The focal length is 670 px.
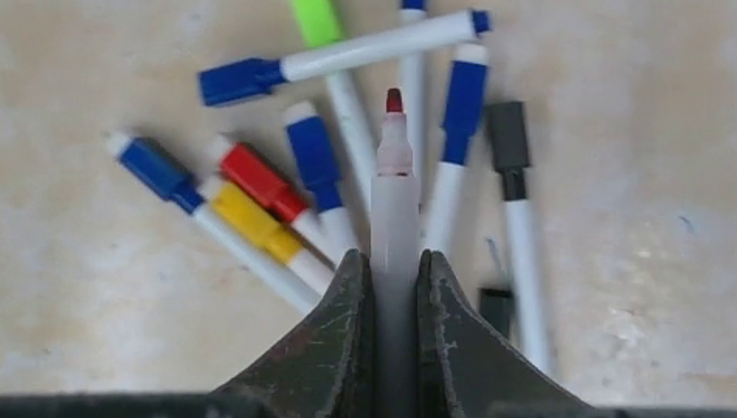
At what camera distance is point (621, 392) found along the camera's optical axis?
0.760 feet

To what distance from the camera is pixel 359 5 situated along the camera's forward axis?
0.783ft

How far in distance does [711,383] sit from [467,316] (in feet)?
0.544

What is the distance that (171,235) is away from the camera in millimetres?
256

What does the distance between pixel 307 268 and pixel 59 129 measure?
0.111m

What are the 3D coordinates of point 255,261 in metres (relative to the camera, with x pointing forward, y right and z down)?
(0.242, -0.039, 0.018)

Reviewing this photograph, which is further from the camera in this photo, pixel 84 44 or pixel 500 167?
pixel 84 44

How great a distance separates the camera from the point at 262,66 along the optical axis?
231 mm

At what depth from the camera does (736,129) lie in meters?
0.219

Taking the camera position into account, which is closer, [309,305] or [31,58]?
[309,305]

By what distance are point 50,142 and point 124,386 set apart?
3.79 inches

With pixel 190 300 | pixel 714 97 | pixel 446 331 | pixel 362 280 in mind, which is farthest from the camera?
pixel 190 300

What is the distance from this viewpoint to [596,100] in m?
0.227

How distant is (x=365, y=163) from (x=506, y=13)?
73mm

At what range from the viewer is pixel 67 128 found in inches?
10.26

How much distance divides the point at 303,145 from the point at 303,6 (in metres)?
0.048

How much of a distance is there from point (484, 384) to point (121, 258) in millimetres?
210

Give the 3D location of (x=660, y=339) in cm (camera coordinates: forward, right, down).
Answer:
(22.8, 10.2, 4.5)

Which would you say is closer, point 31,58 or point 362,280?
point 362,280

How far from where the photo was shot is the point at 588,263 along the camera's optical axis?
23.1 centimetres

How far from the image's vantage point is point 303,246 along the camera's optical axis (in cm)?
24.2

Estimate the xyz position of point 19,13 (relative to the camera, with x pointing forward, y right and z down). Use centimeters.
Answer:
(26.1, -13.2, -7.5)

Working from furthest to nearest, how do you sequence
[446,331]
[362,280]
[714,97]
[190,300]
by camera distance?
[190,300]
[714,97]
[362,280]
[446,331]
